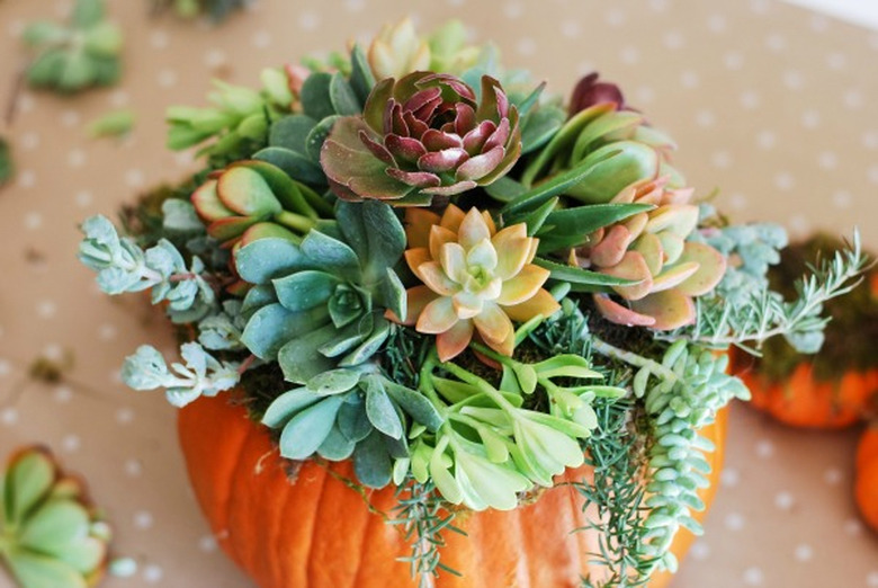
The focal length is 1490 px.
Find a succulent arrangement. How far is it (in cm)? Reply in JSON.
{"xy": [456, 286], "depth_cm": 54.5}
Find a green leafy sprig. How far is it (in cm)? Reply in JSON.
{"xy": [677, 434], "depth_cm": 56.4}
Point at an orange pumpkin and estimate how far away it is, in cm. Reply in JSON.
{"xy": [363, 537], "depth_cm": 59.7}
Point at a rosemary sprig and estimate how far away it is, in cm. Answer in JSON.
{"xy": [776, 309], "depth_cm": 59.8}
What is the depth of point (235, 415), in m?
0.626
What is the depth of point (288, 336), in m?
0.570
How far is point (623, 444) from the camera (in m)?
0.585
